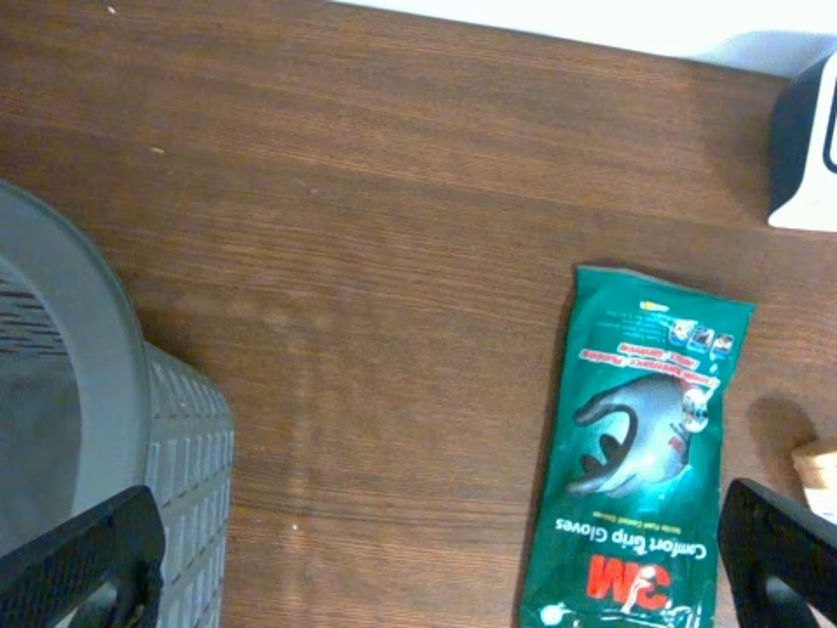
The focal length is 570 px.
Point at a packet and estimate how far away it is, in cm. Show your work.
Pixel: (623, 566)
Endpoints: (552, 446), (719, 468)
Span in the image = √((719 - 552)² + (468 - 446)²) = 168 px
Real span ≈ 12.7 cm
Depth = focal length × real span / span in the image = 570 × 12.7 / 168 = 43.1 cm
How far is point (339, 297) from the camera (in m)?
0.442
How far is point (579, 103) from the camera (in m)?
0.482
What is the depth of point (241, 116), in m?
0.457
